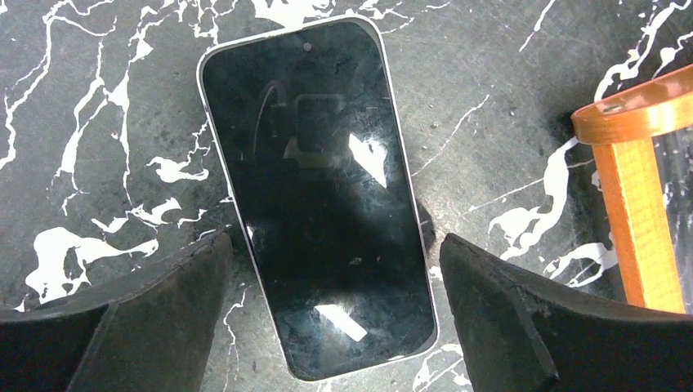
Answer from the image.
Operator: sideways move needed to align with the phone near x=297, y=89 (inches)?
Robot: 0.6 in left
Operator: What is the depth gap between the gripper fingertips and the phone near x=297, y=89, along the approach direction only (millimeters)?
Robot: 39 mm
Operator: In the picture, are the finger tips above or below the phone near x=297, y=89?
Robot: below
